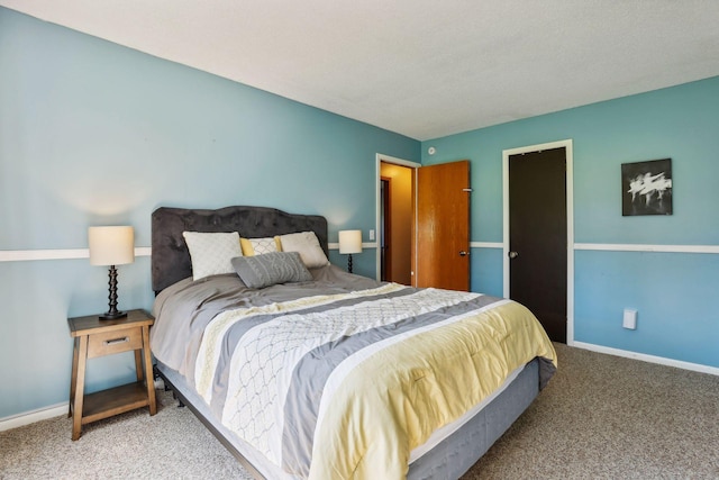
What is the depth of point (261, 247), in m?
2.895
